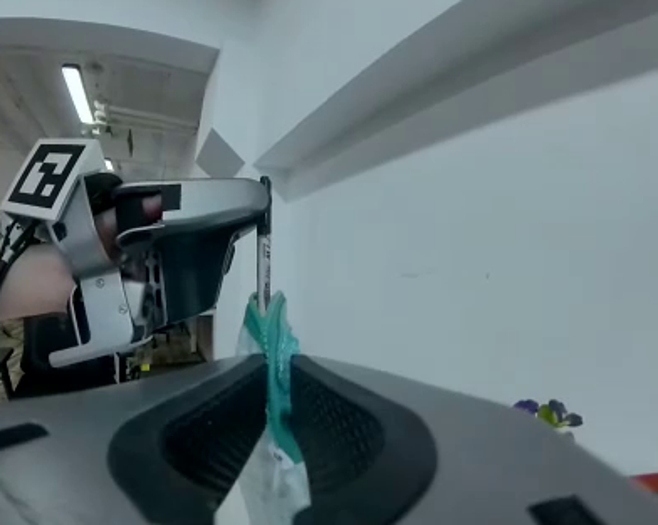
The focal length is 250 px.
### Depth estimate for the spot at pixel (x=177, y=250), please. Give it in inches.
6.4 inches

### Depth to the spot at pixel (x=145, y=126), please. Give it in inches.
97.3 inches

### What's the distance from my viewpoint to the spot at pixel (x=351, y=348), in inches?
29.2 inches

### I'd like the distance from the camera to the spot at pixel (x=193, y=324). Give it in inches.
116.7 inches

### Quick one: depth of the spot at pixel (x=242, y=4), in inches?
39.1 inches

### How far does the spot at pixel (x=106, y=336) lie from the point of view of this shot, in inches?
4.5 inches

### How far is the spot at pixel (x=428, y=257) from where the picture was taken, in inches?
22.0 inches

